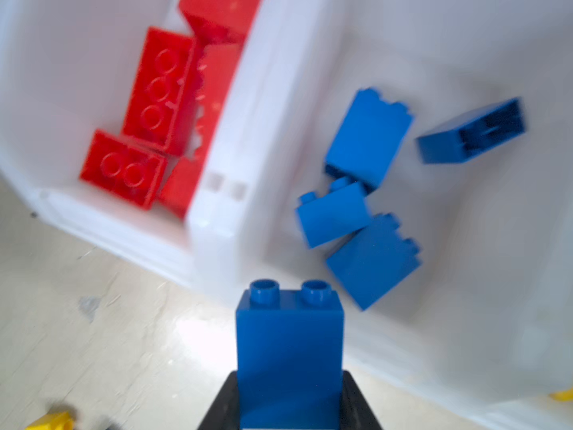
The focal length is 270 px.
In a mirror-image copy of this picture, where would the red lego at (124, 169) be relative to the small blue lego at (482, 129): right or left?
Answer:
right
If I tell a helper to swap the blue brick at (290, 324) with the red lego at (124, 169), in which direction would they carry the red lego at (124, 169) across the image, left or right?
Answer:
right
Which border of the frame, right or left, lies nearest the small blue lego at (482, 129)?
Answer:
right
